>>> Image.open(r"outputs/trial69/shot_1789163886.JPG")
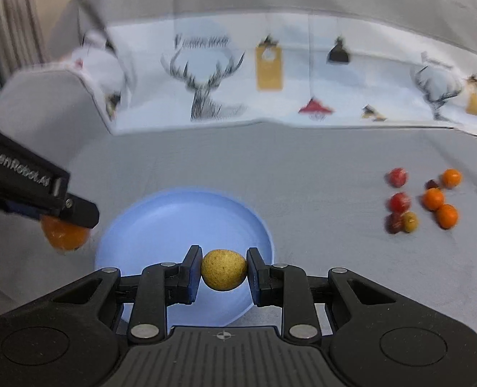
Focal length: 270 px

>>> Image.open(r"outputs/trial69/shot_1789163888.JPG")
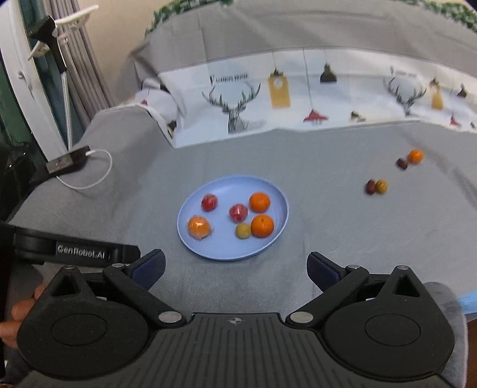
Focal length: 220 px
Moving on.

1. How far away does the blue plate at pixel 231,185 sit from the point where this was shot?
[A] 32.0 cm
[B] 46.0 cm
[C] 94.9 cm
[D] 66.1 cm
B
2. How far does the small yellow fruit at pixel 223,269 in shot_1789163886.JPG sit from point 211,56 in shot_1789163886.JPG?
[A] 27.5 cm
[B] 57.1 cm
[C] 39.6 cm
B
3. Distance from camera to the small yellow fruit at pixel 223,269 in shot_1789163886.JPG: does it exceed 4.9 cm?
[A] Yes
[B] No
A
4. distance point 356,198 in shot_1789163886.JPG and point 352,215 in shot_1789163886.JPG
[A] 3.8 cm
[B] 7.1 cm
A
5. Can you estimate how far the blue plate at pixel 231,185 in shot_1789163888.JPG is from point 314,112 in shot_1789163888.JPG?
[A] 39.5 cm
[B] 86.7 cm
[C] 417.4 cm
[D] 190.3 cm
A
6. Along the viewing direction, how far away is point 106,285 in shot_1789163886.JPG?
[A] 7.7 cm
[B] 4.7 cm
A
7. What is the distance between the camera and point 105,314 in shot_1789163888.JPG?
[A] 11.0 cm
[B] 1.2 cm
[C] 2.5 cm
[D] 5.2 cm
D
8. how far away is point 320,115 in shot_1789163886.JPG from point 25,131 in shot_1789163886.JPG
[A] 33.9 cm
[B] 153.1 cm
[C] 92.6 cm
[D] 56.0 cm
D
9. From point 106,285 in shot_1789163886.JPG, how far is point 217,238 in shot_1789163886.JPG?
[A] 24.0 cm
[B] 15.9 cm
A
